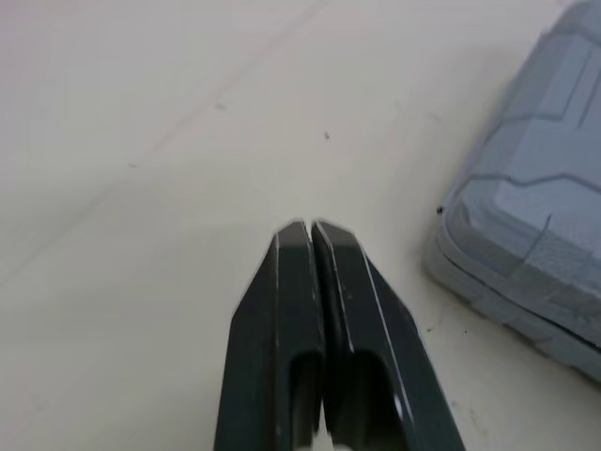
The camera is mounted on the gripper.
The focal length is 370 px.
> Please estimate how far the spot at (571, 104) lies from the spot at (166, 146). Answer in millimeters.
194
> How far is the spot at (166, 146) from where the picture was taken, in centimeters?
20.6
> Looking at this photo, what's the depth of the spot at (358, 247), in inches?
2.9
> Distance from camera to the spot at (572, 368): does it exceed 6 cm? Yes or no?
yes
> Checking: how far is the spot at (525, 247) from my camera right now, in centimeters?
11.2
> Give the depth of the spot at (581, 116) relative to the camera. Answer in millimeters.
145
